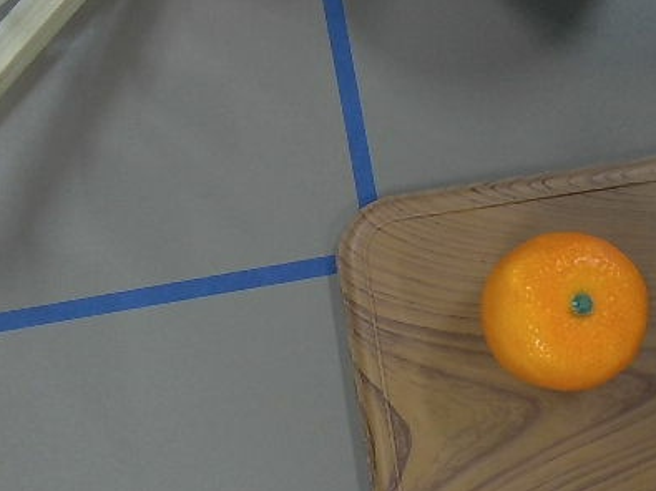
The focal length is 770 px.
orange pixel: [562, 311]
depth of point [412, 17] (inches): 16.6
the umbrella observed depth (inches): can't see any umbrella
point [200, 92] distance from viewpoint (inches): 16.5
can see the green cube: no
